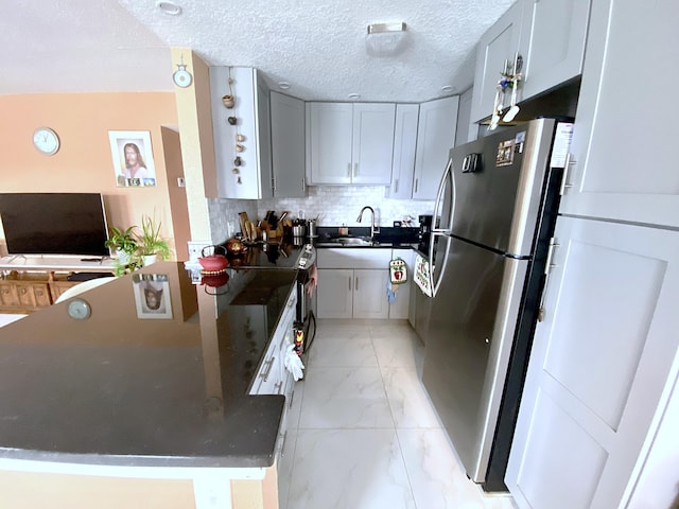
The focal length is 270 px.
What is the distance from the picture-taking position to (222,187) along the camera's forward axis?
203cm

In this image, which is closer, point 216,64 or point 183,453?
point 183,453

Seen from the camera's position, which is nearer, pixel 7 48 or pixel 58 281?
pixel 7 48

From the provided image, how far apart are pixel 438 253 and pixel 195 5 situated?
1.75m

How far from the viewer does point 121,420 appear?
0.55 m

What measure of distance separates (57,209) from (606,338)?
4.39m

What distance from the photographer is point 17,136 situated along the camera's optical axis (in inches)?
110

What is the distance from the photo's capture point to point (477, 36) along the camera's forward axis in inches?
57.8

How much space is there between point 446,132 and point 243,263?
216cm

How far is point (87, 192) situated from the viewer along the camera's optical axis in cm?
288

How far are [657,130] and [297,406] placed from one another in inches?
80.6

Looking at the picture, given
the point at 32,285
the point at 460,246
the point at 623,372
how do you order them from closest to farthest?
the point at 623,372 < the point at 460,246 < the point at 32,285

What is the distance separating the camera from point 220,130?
1952 mm

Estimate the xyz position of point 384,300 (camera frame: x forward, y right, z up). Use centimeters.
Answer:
(282, 47, -48)

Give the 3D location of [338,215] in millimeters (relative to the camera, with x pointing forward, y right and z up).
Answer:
(3137, -6, 451)

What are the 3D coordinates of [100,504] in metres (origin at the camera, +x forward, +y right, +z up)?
(0.61, -0.54, -0.57)

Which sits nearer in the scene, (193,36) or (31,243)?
(193,36)

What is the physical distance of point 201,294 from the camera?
124 centimetres

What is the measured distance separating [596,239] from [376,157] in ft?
7.09

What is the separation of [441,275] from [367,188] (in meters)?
1.74

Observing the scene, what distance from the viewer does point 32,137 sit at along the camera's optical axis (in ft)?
9.14

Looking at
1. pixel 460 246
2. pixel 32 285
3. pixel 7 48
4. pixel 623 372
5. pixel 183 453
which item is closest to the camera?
pixel 183 453

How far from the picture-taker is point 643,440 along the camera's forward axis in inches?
27.2
